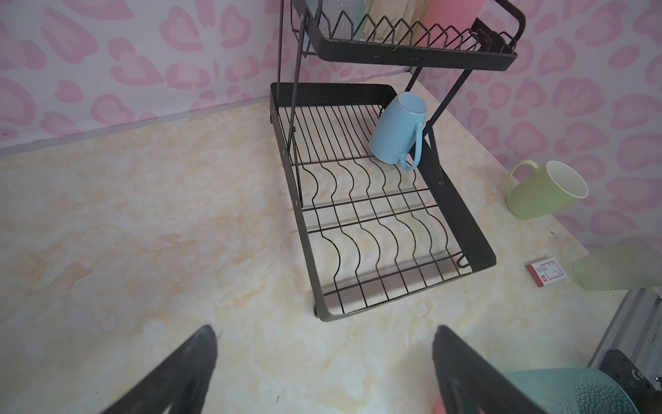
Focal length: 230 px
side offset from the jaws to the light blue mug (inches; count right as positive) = +5.3
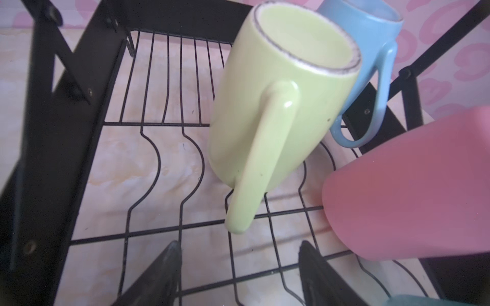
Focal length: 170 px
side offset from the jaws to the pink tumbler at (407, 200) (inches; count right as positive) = +3.9
